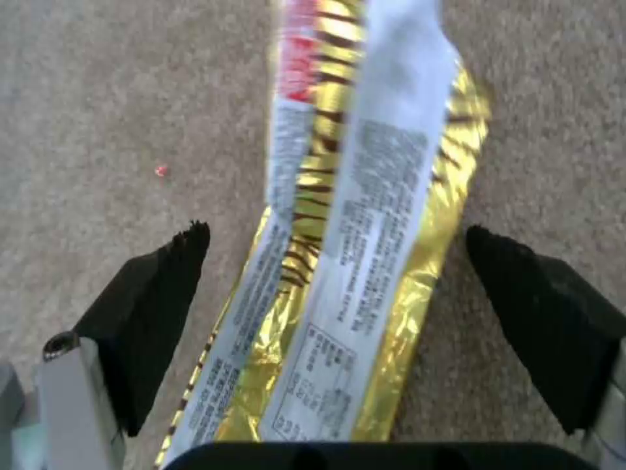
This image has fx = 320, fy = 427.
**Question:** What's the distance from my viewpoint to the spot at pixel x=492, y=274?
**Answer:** 11.0cm

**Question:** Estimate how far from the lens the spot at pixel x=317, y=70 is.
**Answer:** 11.9cm

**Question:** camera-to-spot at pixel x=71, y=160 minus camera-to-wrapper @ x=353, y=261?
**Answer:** 7.1cm

